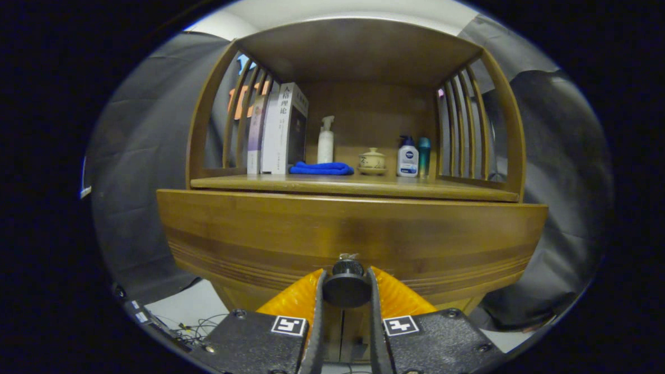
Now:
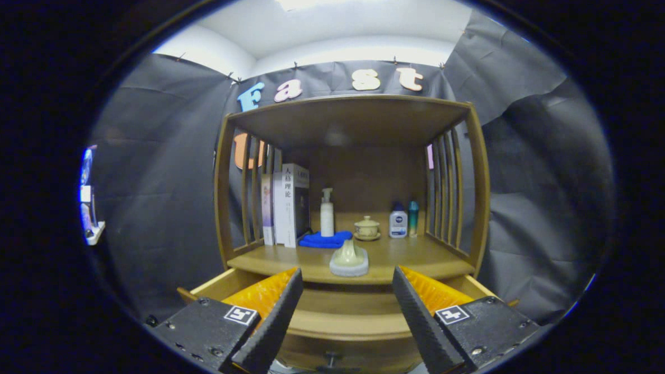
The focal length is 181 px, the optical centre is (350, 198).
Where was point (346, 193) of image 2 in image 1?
[349, 128]
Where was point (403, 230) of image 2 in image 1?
[414, 168]
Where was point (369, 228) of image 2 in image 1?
[376, 157]
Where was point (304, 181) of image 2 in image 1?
[303, 108]
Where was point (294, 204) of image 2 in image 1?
[289, 124]
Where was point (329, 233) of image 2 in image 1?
[328, 161]
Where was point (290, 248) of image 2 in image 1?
[278, 174]
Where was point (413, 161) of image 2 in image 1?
[423, 102]
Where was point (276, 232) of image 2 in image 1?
[263, 156]
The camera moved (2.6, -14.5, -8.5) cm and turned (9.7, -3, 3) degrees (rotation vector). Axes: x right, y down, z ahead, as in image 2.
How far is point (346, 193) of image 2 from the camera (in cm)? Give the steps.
In image 1: (349, 128)
Lens distortion: too large to triangulate
Depth ≈ 62.5 cm
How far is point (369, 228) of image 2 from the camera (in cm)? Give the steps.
In image 1: (376, 157)
Lens distortion: too large to triangulate
Depth ≈ 54.0 cm
